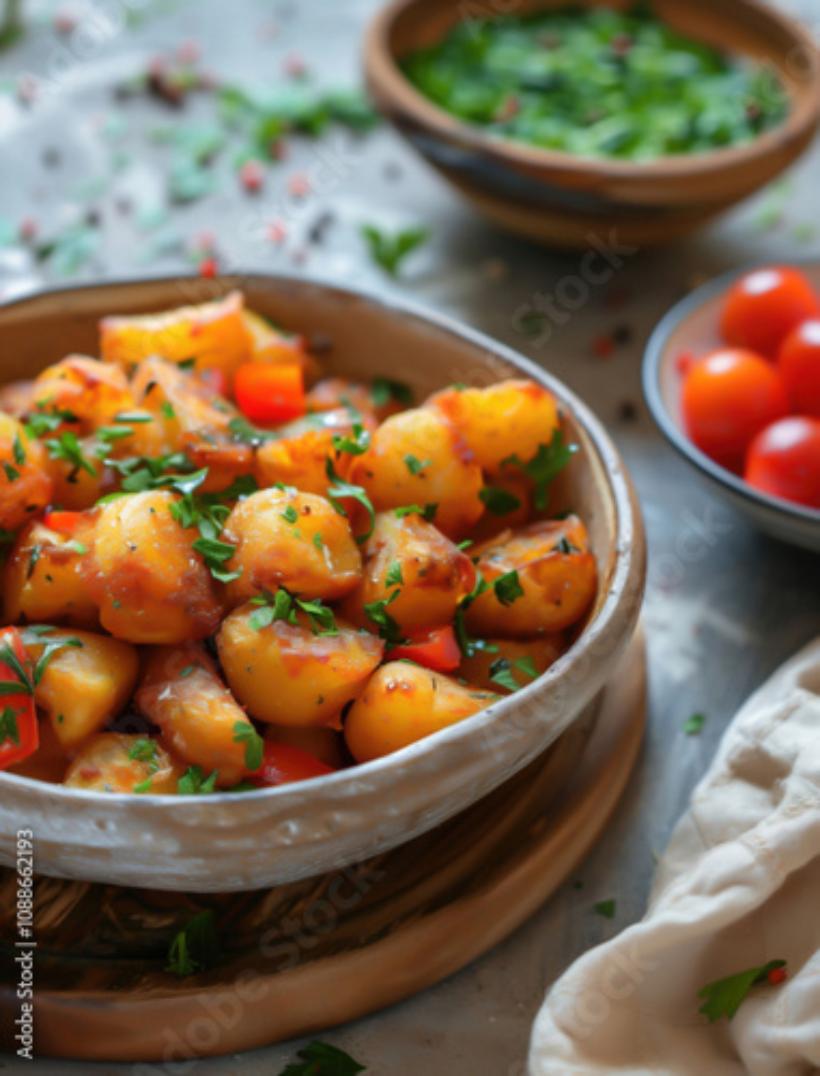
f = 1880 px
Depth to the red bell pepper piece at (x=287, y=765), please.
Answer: ~17 inches
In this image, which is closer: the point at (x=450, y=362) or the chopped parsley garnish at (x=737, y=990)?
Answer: the chopped parsley garnish at (x=737, y=990)
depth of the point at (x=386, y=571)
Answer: ~18 inches
